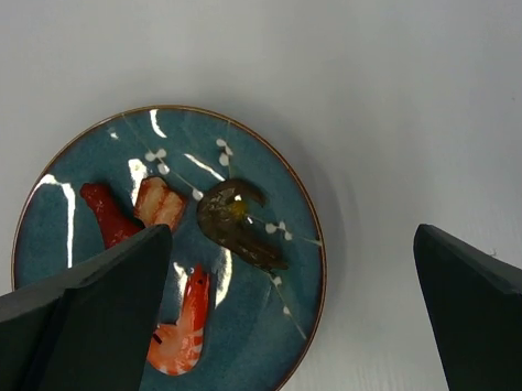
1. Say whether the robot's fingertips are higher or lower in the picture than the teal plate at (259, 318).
higher
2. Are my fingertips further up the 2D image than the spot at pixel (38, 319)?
yes
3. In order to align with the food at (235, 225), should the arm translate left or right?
left
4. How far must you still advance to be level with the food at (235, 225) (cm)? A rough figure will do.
8cm
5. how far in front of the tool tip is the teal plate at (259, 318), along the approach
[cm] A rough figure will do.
3cm
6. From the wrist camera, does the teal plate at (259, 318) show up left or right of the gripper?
left
